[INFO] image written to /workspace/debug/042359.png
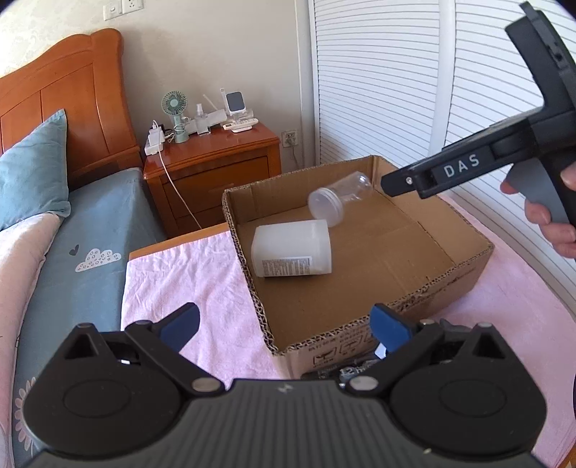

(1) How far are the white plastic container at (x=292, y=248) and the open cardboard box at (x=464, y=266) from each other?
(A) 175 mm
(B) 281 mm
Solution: A
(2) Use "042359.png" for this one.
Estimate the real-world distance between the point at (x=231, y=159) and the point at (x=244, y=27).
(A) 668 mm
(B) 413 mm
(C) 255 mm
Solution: A
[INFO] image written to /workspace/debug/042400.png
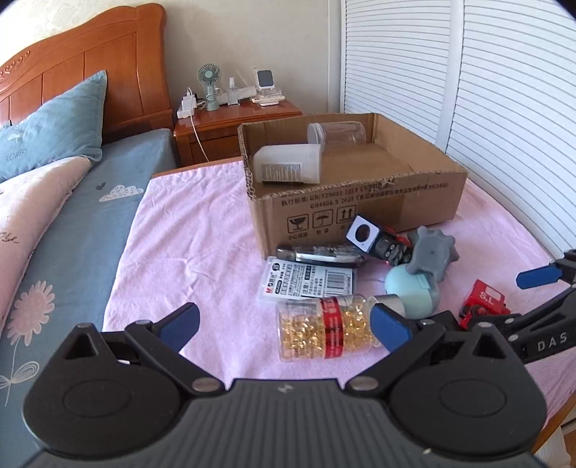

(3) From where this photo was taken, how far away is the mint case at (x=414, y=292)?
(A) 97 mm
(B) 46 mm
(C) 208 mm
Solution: C
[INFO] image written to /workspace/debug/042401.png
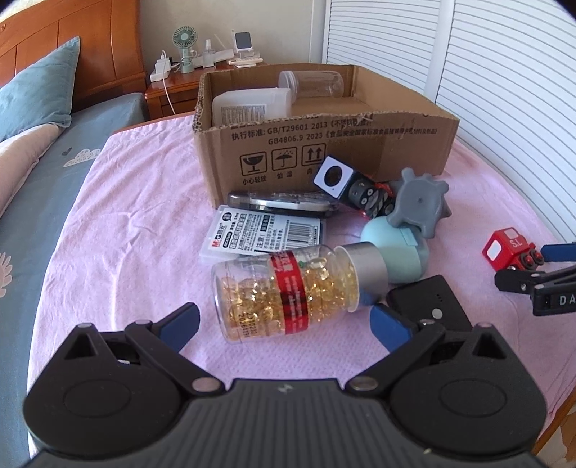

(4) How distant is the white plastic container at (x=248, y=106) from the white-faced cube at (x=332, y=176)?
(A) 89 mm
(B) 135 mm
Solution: B
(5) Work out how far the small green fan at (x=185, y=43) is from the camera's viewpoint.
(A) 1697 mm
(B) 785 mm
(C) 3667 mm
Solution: B
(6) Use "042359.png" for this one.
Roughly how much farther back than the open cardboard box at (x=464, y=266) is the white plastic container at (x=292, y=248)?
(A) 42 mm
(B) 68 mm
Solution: B
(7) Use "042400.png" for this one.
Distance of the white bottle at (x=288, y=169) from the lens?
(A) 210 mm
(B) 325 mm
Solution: B
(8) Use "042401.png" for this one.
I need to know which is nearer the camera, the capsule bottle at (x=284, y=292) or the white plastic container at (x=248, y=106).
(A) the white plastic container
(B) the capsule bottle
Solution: B
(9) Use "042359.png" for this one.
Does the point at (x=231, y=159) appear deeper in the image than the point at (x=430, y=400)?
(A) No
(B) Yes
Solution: B
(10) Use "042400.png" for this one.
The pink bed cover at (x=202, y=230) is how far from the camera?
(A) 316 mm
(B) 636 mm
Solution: A
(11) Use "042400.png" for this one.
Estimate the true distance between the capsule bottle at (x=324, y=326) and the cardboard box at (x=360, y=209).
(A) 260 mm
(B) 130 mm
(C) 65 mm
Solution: B
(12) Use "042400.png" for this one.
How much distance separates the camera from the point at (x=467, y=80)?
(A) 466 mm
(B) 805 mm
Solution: A
